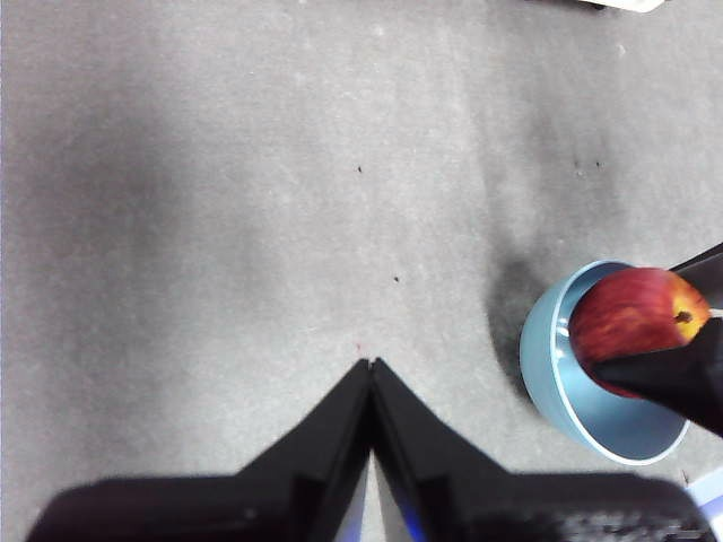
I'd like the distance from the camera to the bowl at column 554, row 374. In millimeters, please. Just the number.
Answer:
295
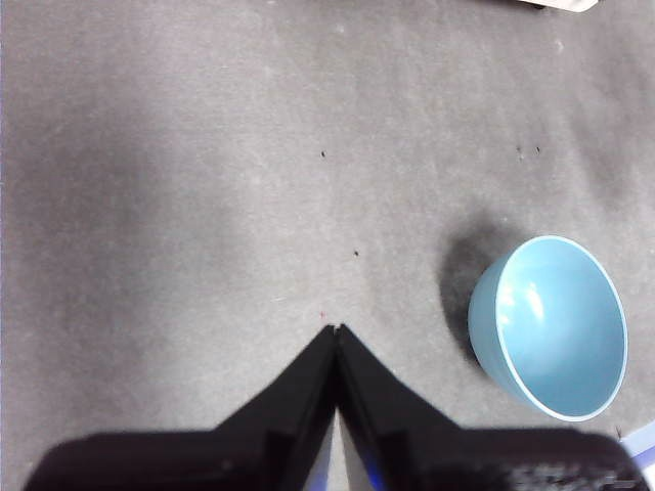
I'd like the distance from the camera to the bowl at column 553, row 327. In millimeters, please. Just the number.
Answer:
367
